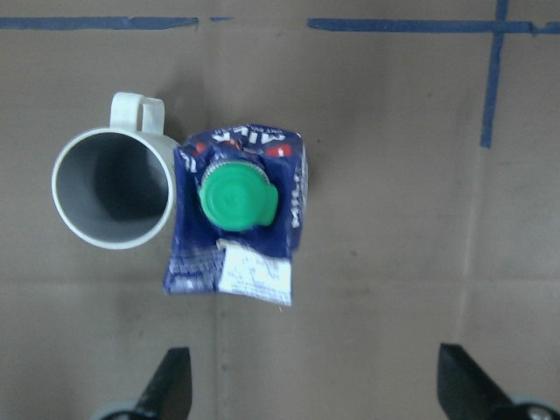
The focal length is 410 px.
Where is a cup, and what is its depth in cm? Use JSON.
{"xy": [114, 174], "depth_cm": 34.3}
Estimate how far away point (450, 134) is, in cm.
36.2
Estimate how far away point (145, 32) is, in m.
0.335
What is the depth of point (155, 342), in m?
0.399
